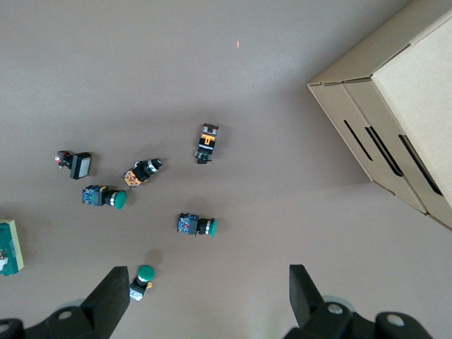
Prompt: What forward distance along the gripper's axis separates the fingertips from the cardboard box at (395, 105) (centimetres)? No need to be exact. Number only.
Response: 12

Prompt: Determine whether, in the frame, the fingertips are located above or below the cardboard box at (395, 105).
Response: below

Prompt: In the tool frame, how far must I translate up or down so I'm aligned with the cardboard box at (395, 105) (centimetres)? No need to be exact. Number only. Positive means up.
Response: 11

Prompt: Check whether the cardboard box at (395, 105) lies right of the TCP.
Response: yes

